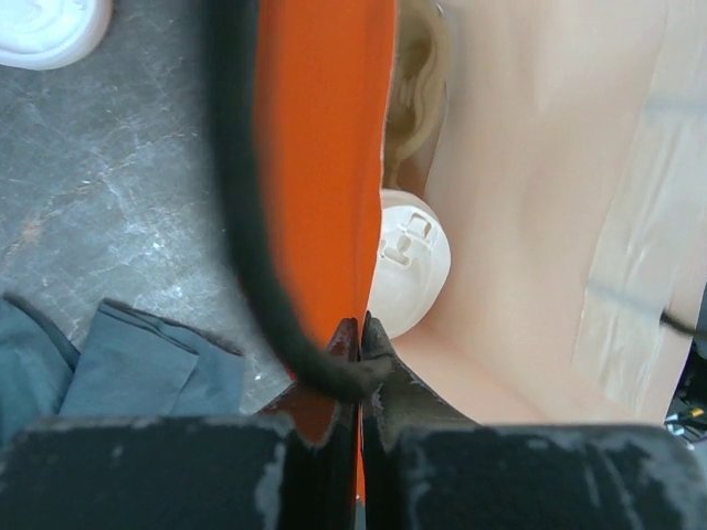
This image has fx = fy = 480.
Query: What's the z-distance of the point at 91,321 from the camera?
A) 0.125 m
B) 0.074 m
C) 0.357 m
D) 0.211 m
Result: C) 0.357 m
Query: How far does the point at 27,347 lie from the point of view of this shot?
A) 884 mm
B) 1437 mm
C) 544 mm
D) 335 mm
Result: D) 335 mm
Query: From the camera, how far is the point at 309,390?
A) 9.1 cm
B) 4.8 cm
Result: A) 9.1 cm
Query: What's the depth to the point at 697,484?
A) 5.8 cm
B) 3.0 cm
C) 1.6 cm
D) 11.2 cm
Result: B) 3.0 cm
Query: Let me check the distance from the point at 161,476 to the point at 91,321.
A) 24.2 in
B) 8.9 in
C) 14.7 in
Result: C) 14.7 in
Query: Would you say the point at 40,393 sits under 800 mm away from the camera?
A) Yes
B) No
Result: A) Yes
